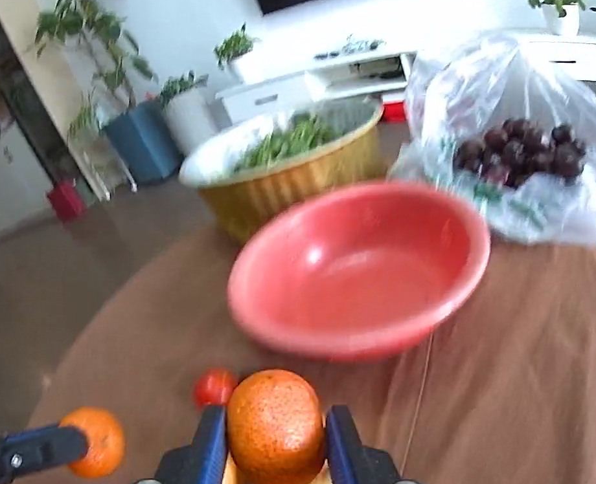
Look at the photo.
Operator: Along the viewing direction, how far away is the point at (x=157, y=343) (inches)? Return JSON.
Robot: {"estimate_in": 14.2}
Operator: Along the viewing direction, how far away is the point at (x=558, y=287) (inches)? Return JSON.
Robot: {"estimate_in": 10.4}
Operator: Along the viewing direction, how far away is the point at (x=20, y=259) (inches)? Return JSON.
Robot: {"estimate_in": 106.2}
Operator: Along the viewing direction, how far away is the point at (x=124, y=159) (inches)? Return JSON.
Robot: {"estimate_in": 99.5}
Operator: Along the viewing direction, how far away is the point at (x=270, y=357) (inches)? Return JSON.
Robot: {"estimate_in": 11.8}
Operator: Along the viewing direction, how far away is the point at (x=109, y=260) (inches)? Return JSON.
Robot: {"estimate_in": 74.2}
